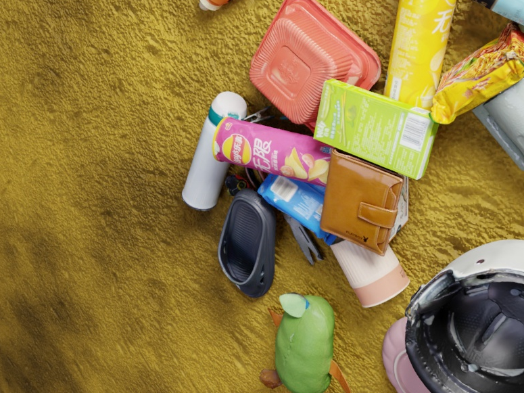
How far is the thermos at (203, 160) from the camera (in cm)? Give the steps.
Edges: (234, 92), (195, 209)
Actual span across the view ~ 21.2 cm
Span in the image = sqrt((234 - 195)**2 + (209 - 92)**2) = 123 px
Focal length ~ 620 px
Distance = focal length * actual span / span in the image = 620 * 21.2 / 123 = 106.9 cm
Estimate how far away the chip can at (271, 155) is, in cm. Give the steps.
Edges: (213, 136), (329, 164)
Actual span across the view ~ 17.6 cm
Span in the image = sqrt((329 - 213)**2 + (164 - 136)**2) = 119 px
Distance = focal length * actual span / span in the image = 620 * 17.6 / 119 = 91.7 cm
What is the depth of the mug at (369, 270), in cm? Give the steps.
Edges: (343, 240), (377, 305)
Actual span across the view ~ 11.3 cm
Span in the image = sqrt((377 - 343)**2 + (305 - 240)**2) = 73 px
Distance = focal length * actual span / span in the image = 620 * 11.3 / 73 = 96.0 cm
